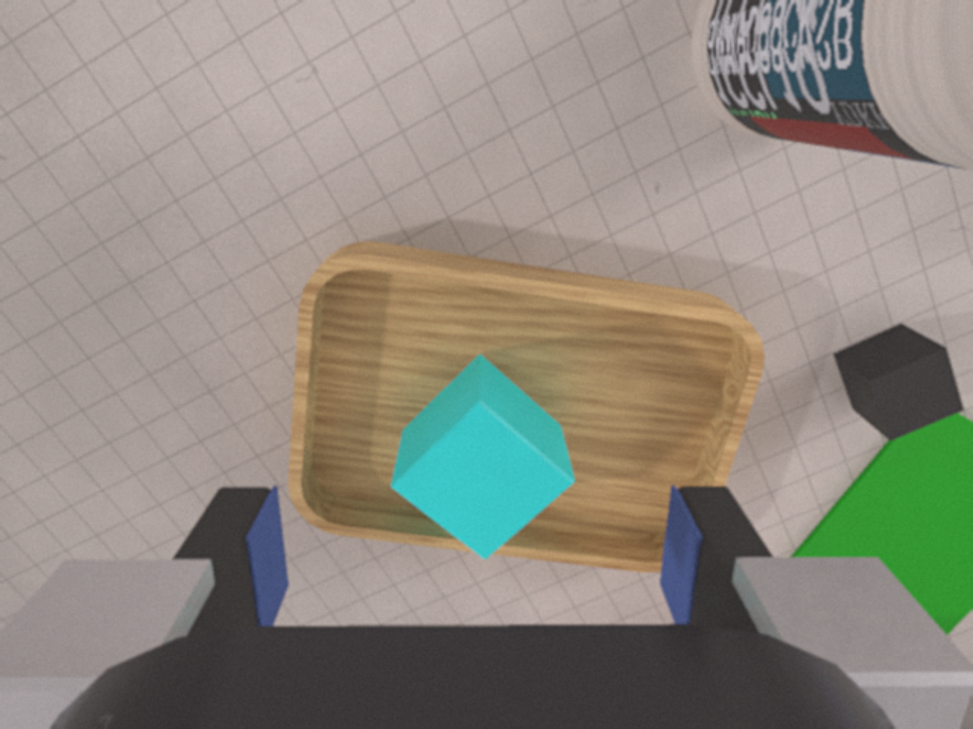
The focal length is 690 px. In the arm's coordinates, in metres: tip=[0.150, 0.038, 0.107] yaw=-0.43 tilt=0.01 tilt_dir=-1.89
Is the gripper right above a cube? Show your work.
Cube: at (482, 459)
Going straight down, the gripper lands at: (474, 340)
Offset right in the picture ≈ 0.002 m
Offset up in the picture ≈ -0.022 m
Picture right, in the arm's axes = (cos(yaw), sin(yaw)) = (cos(-0.43), sin(-0.43)) = (0.909, -0.417)
Picture up, in the arm's axes = (-sin(yaw), cos(yaw)) = (0.417, 0.909)
Move = offset right × picture right + offset up × picture up = 0.002 × (0.909, -0.417) + (-0.022) × (0.417, 0.909) = (-0.007, -0.021) m
New position = tip + move = (0.150, 0.038) + (-0.007, -0.021) = (0.143, 0.017) m
Distance to move = √((-0.007)² + (-0.021)²) = 0.022 m
Lined up (within 0.02 m)? 0.022 ≥ 0.02, so no
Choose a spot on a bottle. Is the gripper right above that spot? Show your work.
Bottle: at (843, 73)
Going straight down, the gripper lands at: (474, 340)
Offset right in the picture ≈ 0.063 m
Offset up in the picture ≈ 0.078 m
Picture right, in the arm's axes = (cos(yaw), sin(yaw)) = (cos(-0.43), sin(-0.43)) = (0.909, -0.417)
Picture up, in the arm's axes = (-sin(yaw), cos(yaw)) = (0.417, 0.909)
Move = offset right × picture right + offset up × picture up = 0.063 × (0.909, -0.417) + 0.078 × (0.417, 0.909) = (0.090, 0.045) m
New position = tip + move = (0.150, 0.038) + (0.090, 0.045) = (0.240, 0.083) m
Distance to move = √(0.090² + 0.045²) = 0.101 m
Lined up (within 0.02 m)? 0.101 ≥ 0.02, so no
